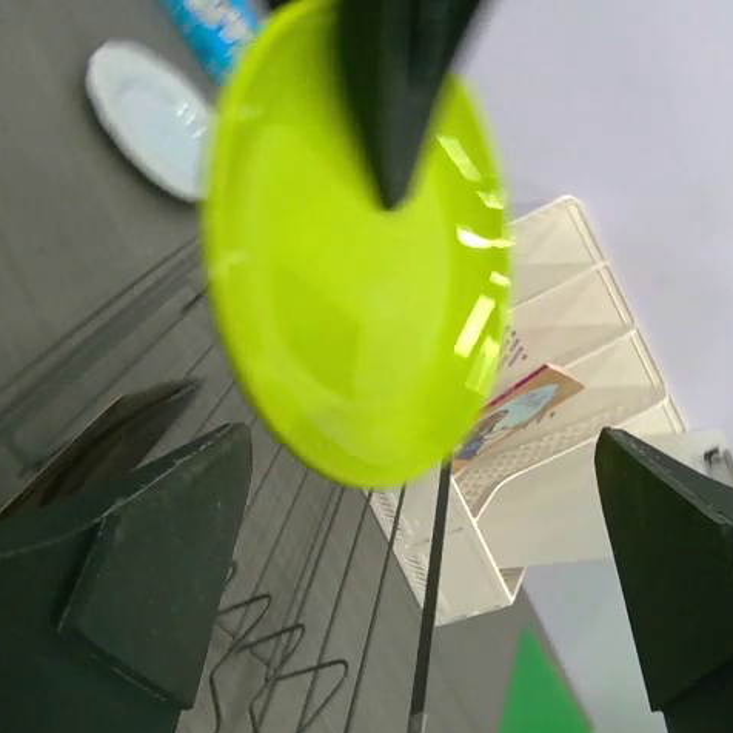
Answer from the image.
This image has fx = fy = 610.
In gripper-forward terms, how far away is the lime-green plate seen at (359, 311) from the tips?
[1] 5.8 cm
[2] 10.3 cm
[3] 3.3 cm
1
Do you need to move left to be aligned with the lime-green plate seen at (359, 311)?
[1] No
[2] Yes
2
